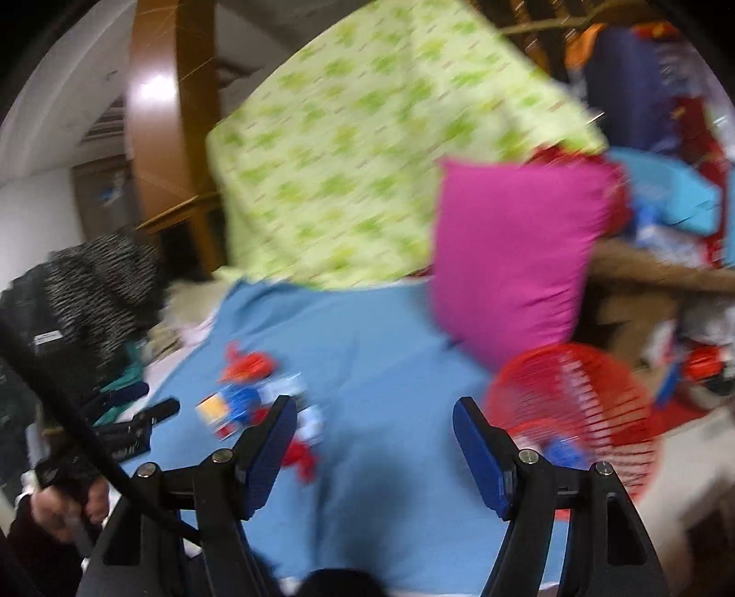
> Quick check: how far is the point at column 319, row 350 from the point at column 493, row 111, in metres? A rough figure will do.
About 0.73 metres.
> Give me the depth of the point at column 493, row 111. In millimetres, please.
About 498 millimetres.
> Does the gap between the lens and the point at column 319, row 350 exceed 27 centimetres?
Yep.
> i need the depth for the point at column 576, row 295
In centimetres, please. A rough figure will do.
About 32 centimetres.
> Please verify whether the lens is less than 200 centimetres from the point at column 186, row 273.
Yep.
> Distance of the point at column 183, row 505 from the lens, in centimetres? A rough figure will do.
About 6 centimetres.
